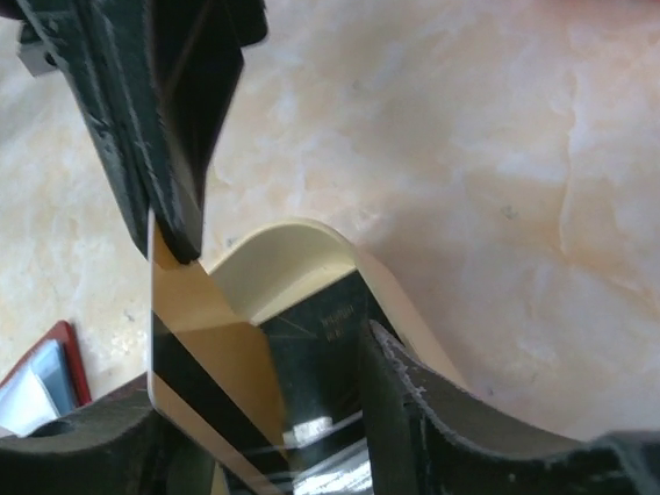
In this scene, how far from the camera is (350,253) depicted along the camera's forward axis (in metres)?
0.175

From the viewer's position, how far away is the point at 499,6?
219 mm

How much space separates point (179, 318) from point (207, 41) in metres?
0.082

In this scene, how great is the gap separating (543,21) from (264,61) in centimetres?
14.6

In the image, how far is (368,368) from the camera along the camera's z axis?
0.465 feet

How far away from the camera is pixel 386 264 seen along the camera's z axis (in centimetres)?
21.1

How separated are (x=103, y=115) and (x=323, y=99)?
0.539 ft

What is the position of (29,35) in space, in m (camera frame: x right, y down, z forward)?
(-0.094, -0.066, 0.153)

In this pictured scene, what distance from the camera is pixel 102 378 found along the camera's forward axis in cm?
27.9

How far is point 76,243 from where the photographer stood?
0.330 m

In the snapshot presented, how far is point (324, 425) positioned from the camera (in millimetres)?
186

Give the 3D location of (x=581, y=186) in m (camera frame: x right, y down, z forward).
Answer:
(0.089, -0.021, 0.182)

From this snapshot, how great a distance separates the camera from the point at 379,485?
121 millimetres

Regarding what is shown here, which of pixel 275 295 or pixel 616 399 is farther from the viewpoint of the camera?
pixel 275 295

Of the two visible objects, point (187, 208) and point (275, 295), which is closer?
point (187, 208)

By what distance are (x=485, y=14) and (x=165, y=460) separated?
21.7 cm

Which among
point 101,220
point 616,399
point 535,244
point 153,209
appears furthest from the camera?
point 101,220

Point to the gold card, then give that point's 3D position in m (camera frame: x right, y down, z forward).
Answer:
[202, 365], at (-0.028, 0.026, 0.110)
